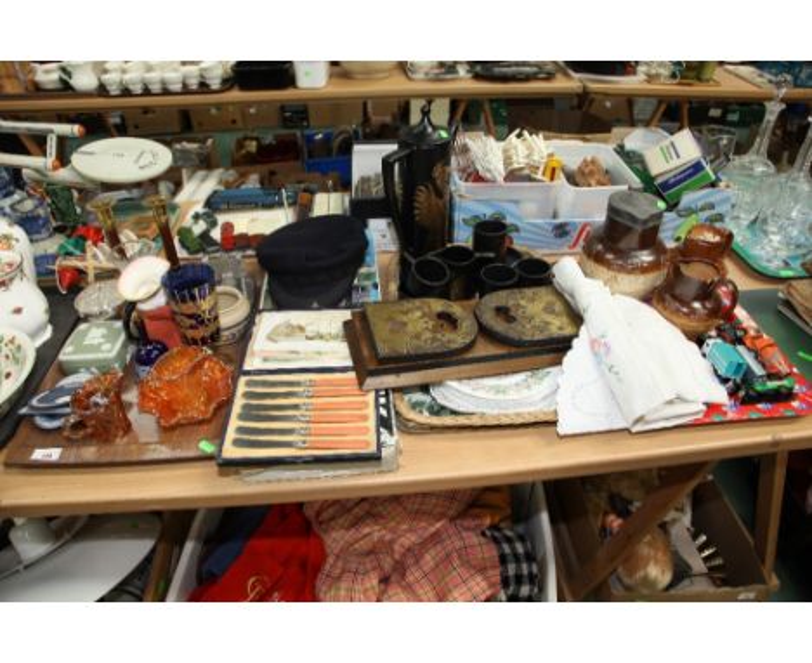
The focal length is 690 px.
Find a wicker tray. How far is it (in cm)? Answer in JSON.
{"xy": [462, 420], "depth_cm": 96.7}
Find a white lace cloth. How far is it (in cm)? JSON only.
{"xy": [627, 365], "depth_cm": 96.6}
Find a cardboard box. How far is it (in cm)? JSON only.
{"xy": [703, 521], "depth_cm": 145.6}
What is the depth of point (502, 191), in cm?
123.3
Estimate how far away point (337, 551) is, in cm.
129.6
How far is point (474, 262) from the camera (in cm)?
112.0
